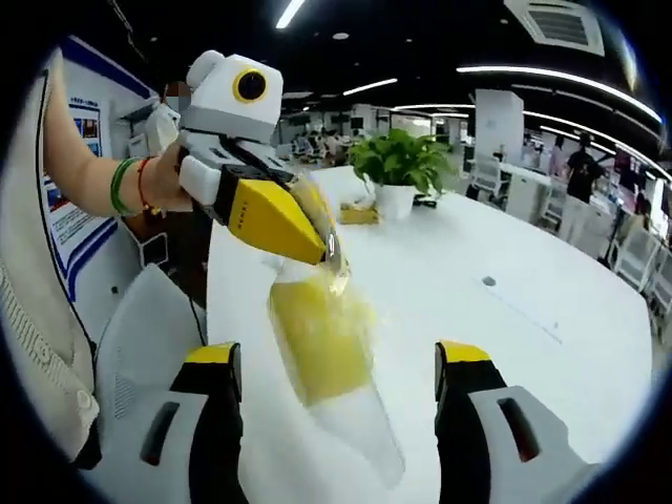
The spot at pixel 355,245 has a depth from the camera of 63.2cm.
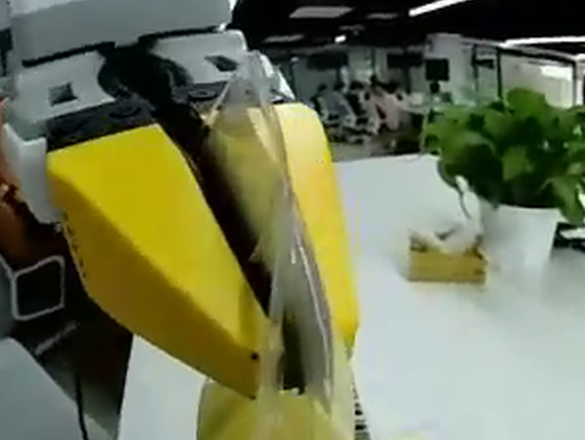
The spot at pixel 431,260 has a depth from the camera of 65.3cm.
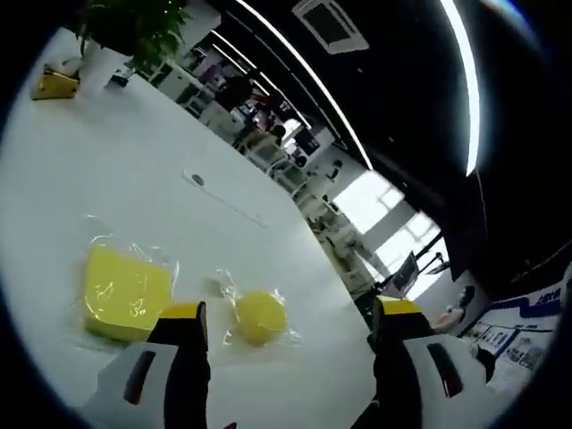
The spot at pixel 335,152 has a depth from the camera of 680.4cm.
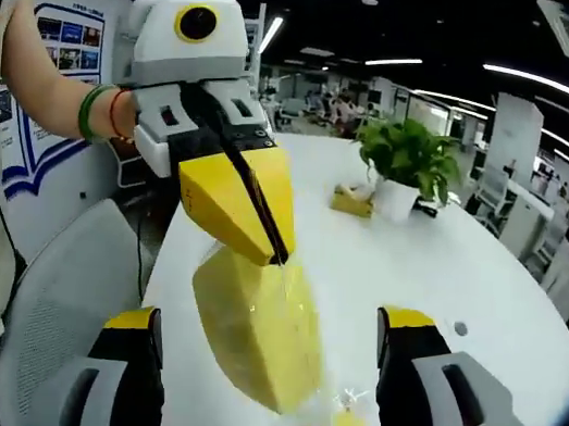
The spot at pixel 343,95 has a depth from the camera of 501.3cm.
